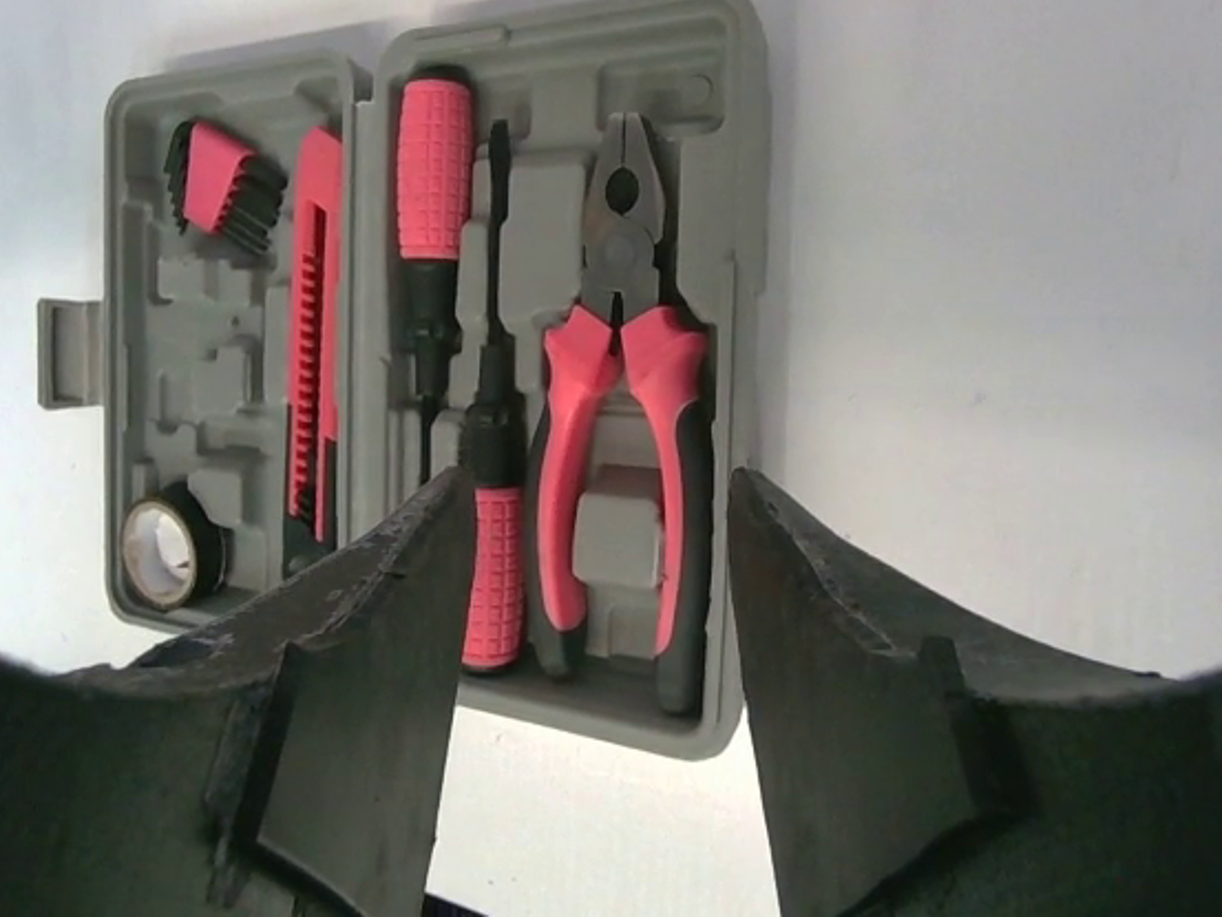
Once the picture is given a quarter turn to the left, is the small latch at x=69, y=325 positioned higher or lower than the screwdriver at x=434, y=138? Lower.
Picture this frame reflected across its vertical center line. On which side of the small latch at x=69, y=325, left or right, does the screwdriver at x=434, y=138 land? Left.
